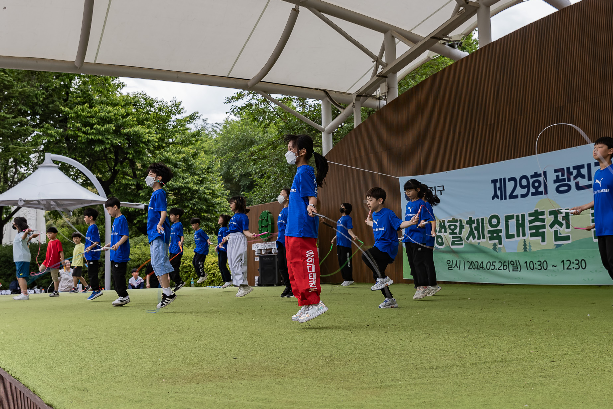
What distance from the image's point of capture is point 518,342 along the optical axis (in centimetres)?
366

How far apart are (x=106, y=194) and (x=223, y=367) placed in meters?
27.6

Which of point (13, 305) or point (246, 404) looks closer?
point (246, 404)

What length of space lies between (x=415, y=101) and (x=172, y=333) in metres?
8.53

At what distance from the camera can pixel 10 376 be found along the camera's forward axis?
2607 mm

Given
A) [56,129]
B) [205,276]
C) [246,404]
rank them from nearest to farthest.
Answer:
[246,404], [205,276], [56,129]

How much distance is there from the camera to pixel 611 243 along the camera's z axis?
17.9 ft

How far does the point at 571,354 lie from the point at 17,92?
25.6m

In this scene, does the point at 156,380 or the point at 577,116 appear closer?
the point at 156,380

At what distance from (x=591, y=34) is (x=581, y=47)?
217 mm

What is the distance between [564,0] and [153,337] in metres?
10.9

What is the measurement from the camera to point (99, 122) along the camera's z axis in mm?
27407

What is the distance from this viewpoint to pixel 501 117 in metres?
9.79

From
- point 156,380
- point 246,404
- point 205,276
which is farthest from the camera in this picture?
point 205,276

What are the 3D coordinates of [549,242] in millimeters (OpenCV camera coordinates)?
(3541, 556, 8679)

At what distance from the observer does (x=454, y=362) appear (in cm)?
304

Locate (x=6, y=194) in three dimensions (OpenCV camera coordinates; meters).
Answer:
(-7.08, -0.24, 14.10)

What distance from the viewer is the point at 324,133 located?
1667 cm

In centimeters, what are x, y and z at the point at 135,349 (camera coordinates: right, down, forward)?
(-106, 89, 372)

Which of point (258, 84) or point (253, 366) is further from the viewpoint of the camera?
point (258, 84)

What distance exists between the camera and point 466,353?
332cm

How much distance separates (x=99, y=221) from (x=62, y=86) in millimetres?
7202

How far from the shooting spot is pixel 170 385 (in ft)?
8.34
